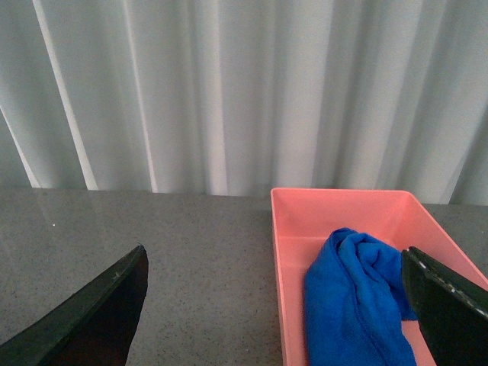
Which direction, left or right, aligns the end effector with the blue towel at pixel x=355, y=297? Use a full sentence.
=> The lateral correction needed for the blue towel at pixel x=355, y=297 is to the right.
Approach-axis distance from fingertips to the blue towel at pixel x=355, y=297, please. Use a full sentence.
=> The along-axis distance from the fingertips to the blue towel at pixel x=355, y=297 works out to 17.5 centimeters.
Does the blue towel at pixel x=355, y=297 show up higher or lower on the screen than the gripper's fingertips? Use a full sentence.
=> In the picture, the blue towel at pixel x=355, y=297 appears lower than the gripper's fingertips.
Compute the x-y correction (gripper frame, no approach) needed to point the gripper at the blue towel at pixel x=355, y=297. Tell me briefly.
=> You'd move 12.7 centimeters right and 23.1 centimeters down.
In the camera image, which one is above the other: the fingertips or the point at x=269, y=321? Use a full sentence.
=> In the camera image, the fingertips are above the point at x=269, y=321.
